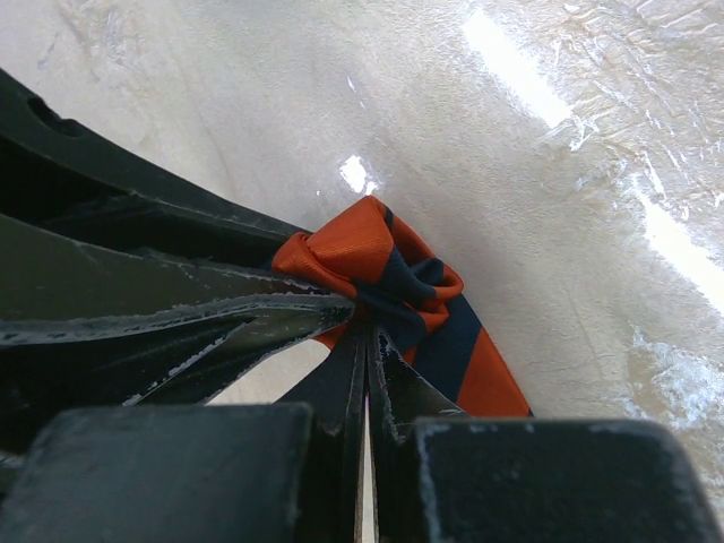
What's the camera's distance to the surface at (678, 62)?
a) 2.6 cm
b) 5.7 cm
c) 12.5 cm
c
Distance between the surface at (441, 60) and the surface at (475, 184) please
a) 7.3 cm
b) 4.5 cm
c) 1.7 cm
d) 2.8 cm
b
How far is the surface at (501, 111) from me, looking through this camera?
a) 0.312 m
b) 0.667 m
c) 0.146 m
c
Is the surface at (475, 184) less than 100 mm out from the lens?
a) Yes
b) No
b
